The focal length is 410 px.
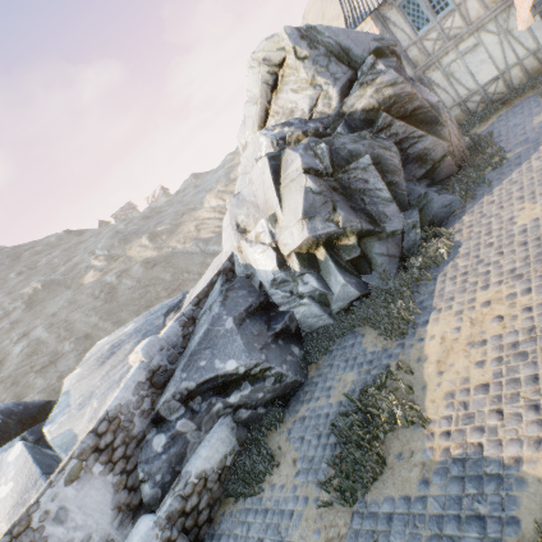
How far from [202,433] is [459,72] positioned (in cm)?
1578

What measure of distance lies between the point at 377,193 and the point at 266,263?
3.71 m

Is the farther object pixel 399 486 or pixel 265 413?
pixel 265 413

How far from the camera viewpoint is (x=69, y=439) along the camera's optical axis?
36.3 feet

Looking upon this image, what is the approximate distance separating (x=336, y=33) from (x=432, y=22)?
4.53 meters

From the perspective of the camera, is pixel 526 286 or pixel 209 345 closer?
pixel 526 286

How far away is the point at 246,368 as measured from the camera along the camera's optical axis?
9.56 m

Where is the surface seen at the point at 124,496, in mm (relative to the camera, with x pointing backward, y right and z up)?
(-8260, -2905, -4496)

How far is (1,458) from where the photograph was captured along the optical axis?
1165 centimetres

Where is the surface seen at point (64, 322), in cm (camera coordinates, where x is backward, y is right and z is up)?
(-4565, -2259, -569)

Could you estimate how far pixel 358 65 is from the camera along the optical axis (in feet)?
43.1

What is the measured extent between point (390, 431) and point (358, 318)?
12.4 ft

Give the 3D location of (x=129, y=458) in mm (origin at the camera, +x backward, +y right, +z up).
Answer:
(-8634, -2932, -3904)

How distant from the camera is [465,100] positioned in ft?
52.8

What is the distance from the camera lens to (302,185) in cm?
1124

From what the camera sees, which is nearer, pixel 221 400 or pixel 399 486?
pixel 399 486

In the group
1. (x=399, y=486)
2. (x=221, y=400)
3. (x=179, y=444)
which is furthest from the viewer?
(x=221, y=400)

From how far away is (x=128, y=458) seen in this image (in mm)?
8611

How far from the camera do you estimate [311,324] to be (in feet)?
37.3

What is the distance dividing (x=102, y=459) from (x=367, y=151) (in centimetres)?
1017

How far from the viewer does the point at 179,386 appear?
9.35 meters

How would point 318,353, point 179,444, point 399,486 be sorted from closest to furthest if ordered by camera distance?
1. point 399,486
2. point 179,444
3. point 318,353

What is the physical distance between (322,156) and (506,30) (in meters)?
9.02
